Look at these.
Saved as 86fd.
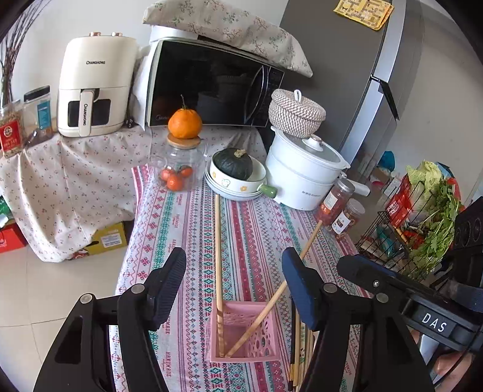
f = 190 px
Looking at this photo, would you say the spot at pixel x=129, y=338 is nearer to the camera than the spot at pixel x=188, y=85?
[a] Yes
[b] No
[a]
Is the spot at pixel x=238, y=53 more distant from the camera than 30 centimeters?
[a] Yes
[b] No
[a]
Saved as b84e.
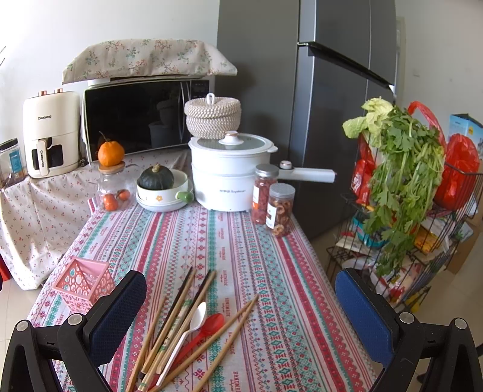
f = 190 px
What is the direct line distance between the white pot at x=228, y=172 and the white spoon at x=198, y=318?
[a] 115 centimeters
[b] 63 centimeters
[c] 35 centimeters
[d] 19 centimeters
[c]
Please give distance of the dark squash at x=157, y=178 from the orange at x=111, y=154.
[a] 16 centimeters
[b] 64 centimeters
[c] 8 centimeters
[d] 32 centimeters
[a]
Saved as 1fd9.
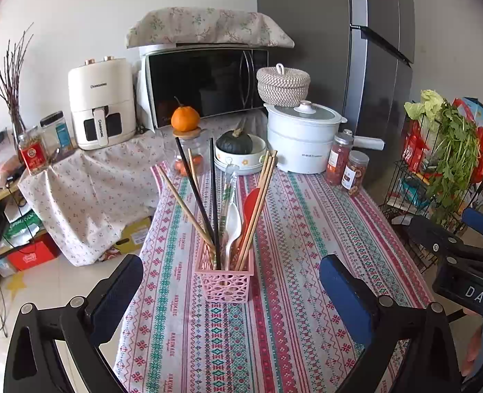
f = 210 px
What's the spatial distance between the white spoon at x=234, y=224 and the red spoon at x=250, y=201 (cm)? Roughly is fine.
4 centimeters
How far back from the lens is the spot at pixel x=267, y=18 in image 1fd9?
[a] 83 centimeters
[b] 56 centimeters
[b]
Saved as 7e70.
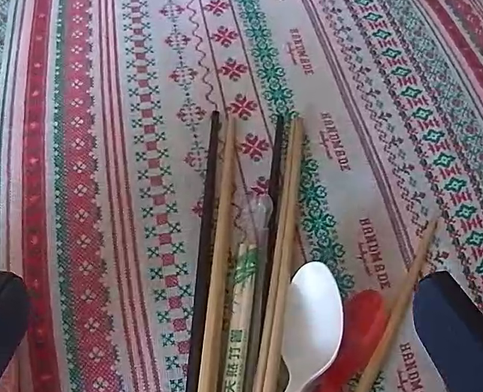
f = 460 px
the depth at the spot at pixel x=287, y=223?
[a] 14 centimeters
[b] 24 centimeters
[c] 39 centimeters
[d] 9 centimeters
[b]
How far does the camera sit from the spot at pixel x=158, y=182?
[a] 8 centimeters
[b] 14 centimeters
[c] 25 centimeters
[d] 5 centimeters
[c]
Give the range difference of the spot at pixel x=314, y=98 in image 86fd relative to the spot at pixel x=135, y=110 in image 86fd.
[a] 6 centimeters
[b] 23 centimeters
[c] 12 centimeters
[b]
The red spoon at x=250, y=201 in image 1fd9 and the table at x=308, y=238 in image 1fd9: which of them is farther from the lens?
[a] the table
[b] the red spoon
[a]
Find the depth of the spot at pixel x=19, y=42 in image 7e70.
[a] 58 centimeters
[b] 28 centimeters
[b]
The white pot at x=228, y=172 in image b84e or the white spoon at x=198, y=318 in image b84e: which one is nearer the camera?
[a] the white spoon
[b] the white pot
[a]
